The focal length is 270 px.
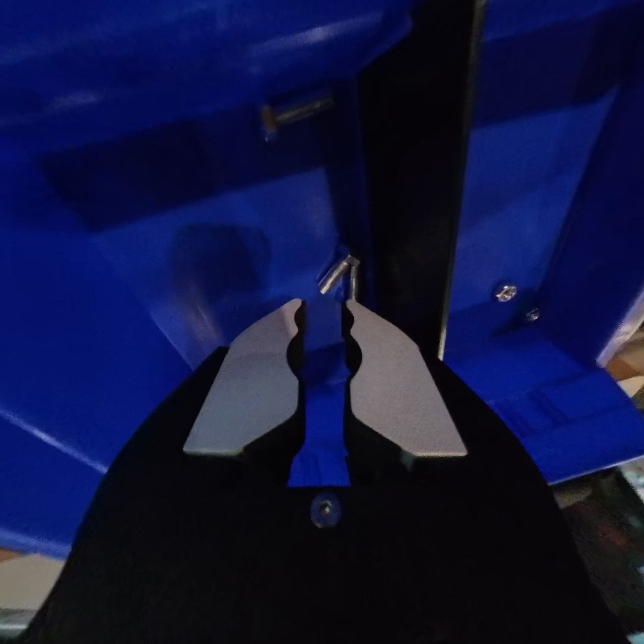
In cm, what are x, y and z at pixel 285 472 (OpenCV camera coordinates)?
(-1.9, 7.6, 13.8)

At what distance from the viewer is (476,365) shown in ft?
0.690

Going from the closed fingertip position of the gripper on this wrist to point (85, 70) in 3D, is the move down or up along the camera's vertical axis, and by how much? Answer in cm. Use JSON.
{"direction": "up", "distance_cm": 4.0}

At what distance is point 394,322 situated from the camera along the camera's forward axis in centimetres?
15.0

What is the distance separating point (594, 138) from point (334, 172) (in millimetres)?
138

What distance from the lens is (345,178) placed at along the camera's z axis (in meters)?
0.131

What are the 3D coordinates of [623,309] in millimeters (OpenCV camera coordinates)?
(178, -8, 160)

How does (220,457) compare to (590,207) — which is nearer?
(220,457)

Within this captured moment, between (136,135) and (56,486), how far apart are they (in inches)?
5.24

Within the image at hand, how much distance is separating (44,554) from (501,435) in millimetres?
146

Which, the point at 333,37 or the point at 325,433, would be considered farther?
the point at 325,433

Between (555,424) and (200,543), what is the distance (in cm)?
21.3

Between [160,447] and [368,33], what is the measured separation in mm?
115

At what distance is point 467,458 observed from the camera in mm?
62

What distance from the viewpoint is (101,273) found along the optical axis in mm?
129

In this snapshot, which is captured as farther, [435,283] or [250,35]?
[435,283]

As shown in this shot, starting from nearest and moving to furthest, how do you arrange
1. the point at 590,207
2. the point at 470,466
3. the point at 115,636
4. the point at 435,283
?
the point at 115,636, the point at 470,466, the point at 435,283, the point at 590,207

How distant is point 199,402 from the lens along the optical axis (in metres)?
0.075

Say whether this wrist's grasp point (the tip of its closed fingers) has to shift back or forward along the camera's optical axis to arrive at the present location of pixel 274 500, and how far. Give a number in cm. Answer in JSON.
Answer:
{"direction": "back", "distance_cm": 9.3}

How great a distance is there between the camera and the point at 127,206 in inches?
4.76

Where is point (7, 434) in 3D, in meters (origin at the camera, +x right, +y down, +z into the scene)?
(-0.096, 0.034, 0.083)

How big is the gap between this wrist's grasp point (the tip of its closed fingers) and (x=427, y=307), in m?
0.057

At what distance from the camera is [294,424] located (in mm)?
71

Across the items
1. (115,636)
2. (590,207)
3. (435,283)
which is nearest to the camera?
(115,636)

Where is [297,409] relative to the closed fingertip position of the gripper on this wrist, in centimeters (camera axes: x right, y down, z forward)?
(-0.7, 3.3, -7.1)

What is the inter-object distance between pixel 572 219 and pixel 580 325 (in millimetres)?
72

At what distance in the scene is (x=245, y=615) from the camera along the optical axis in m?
0.038
